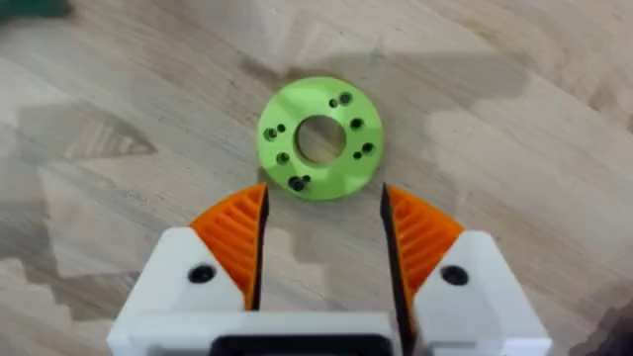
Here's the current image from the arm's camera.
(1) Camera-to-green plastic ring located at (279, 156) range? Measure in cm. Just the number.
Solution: 27
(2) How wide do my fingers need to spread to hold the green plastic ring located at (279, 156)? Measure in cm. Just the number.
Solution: 9
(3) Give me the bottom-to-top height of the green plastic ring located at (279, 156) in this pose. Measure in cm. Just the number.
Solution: 2
